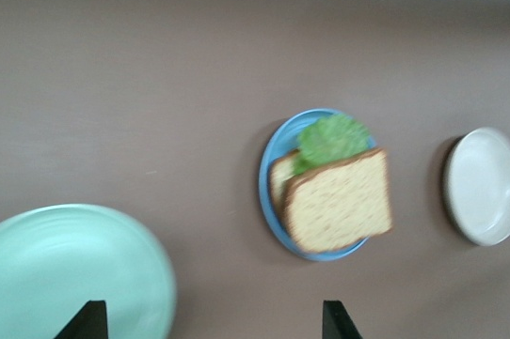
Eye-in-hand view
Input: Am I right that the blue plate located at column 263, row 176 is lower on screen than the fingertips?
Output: No
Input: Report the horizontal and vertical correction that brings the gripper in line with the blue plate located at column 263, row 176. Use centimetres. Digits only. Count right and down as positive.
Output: [4.1, -2.9]
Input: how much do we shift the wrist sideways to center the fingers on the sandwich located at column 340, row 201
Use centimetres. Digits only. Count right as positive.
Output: 13.8
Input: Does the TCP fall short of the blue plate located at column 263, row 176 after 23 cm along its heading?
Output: Yes
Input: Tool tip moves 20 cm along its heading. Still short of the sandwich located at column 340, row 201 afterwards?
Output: Yes
